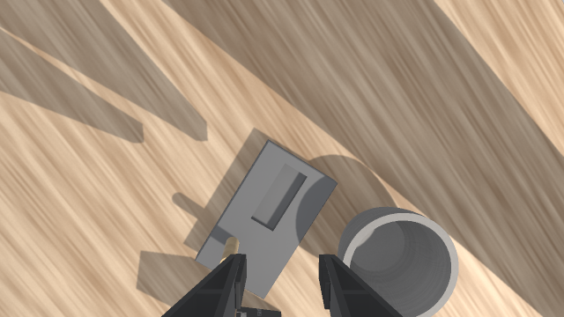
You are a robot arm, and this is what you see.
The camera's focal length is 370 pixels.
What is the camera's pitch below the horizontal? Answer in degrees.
83
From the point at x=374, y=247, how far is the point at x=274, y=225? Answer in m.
0.057
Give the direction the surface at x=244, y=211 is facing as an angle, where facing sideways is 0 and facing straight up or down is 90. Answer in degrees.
90
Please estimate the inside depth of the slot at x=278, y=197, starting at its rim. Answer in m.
0.005
